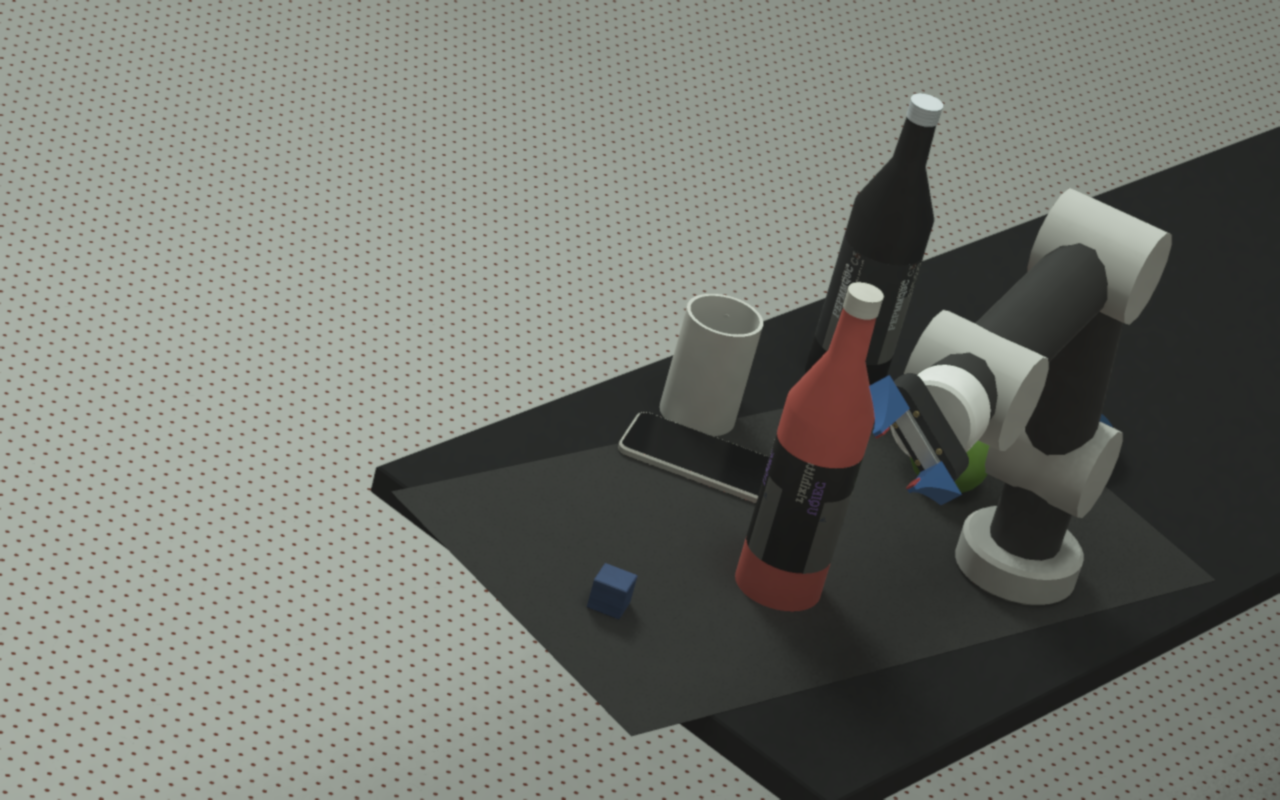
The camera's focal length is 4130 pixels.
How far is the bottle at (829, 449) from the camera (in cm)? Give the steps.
True size ≈ 7.5 cm
Edges: (777, 433), (862, 459)
Size in pixels = sqrt((862 - 777)^2 + (459 - 433)^2) = 89 px
Distance from the camera = focal length * true size / size in pixels = 4130 * 7.5 / 89 = 348.0 cm
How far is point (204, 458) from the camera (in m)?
4.649
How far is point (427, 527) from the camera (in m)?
3.525
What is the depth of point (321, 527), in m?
4.587
